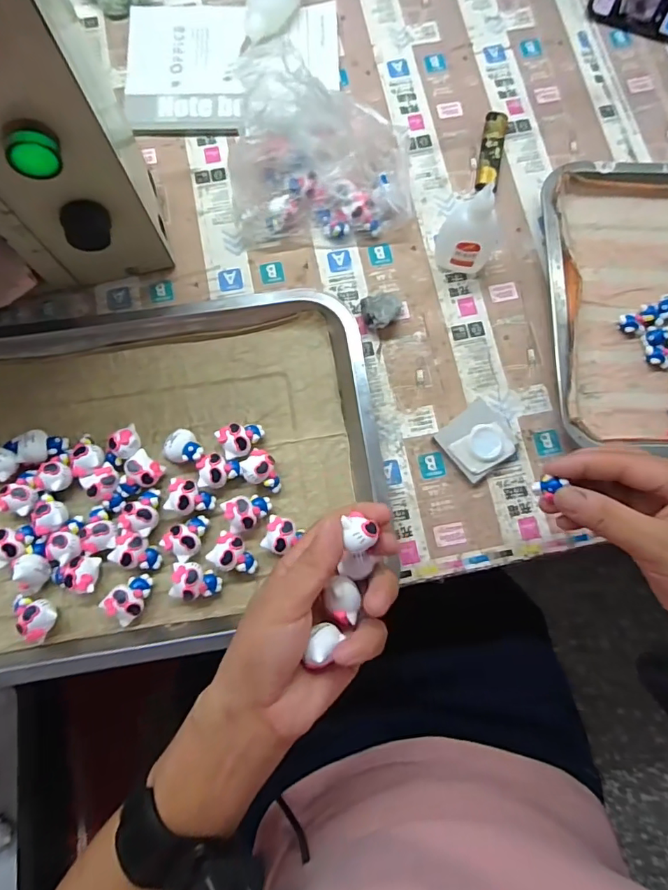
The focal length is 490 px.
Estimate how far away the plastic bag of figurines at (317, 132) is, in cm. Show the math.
Edges: (284, 35), (284, 240)
Physical span ≈ 16.6 cm
Span in the image = 240 − 35 = 205 px
Depth = focal length × physical span ÷ span in the image = 490 × 16.6 ÷ 205 = 39.7 cm
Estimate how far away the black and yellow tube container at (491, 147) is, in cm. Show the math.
Edges: (497, 111), (482, 189)
Physical span ≈ 7.2 cm
Span in the image = √((497 − 482)² + (189 − 111)²) = 79 px
Depth = focal length × physical span ÷ span in the image = 490 × 7.2 ÷ 79 = 44.7 cm
